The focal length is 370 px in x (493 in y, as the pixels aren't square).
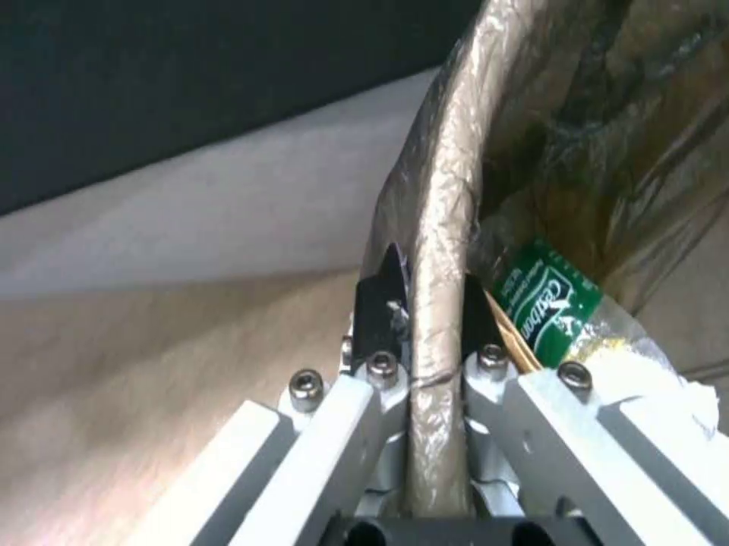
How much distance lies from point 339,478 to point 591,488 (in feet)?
0.143

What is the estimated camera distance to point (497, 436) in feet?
0.284

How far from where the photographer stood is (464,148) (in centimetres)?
9.9

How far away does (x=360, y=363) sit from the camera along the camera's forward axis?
9.5 centimetres

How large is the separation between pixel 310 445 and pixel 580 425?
5.1 cm

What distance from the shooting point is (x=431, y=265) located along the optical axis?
0.093 m

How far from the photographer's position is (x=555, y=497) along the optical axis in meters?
0.070

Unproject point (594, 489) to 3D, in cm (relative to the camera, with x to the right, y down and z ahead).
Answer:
(3.9, 2.7, 6.0)

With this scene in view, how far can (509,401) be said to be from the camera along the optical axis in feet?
0.267

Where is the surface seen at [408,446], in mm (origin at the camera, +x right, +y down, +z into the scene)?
(11, 31, 89)

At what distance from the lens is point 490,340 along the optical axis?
0.333 ft

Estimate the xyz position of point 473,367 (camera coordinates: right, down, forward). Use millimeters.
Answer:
(28, 17, 92)

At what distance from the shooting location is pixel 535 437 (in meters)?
0.074

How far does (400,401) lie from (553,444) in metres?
0.033

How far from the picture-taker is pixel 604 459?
62mm

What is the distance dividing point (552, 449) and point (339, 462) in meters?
0.041

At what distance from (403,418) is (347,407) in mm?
19
